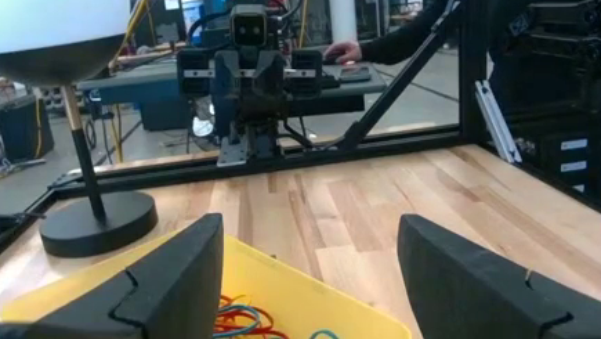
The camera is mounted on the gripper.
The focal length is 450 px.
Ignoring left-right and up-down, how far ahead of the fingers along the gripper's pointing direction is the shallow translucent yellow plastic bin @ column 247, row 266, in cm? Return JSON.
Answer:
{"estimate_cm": 20.3}
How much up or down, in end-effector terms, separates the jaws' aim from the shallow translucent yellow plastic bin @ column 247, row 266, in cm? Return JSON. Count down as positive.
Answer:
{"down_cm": 14.5}
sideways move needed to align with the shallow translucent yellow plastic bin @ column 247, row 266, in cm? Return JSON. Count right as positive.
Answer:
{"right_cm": -3.0}
